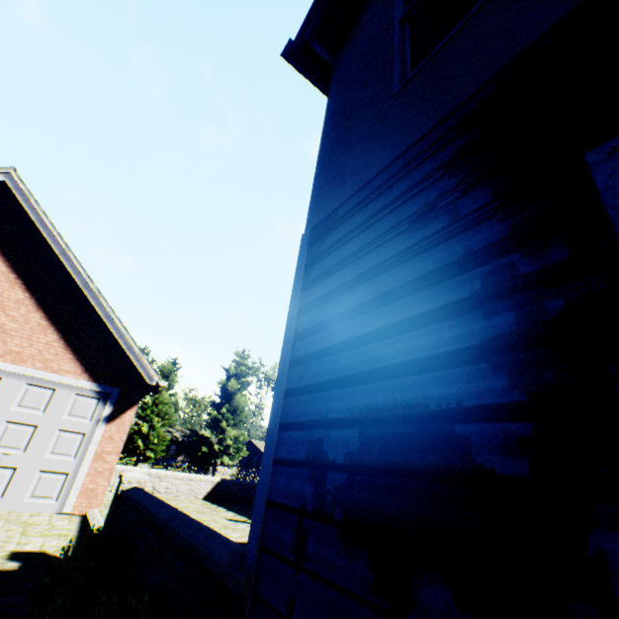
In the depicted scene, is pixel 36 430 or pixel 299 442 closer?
pixel 299 442

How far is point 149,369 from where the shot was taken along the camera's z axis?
29.4ft

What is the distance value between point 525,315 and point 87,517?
971cm

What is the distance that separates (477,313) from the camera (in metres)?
1.34

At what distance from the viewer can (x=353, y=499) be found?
1.50 meters

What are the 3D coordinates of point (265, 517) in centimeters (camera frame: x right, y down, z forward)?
(-28, 132, 199)

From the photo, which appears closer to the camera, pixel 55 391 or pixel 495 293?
pixel 495 293

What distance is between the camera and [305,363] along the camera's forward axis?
2.29 metres

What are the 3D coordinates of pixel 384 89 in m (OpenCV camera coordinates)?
(0.70, -2.03, 2.95)

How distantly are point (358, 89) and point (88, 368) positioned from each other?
9269mm

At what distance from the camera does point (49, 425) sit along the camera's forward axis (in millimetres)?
7833

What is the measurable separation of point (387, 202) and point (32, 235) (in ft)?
35.0

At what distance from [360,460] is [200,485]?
13835mm

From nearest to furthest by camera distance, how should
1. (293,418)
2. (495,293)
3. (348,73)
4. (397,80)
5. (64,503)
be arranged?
1. (495,293)
2. (293,418)
3. (397,80)
4. (348,73)
5. (64,503)

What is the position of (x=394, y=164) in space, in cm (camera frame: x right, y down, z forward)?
(62, -106, 232)

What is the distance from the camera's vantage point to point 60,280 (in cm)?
889

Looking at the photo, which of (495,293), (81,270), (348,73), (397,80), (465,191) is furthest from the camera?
(81,270)

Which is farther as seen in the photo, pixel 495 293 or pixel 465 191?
pixel 465 191

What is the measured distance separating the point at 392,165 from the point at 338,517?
227 cm

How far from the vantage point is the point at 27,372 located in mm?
7859

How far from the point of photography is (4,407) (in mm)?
7460

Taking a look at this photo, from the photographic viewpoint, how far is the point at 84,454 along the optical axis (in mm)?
8047

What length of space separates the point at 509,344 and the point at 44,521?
9713 millimetres
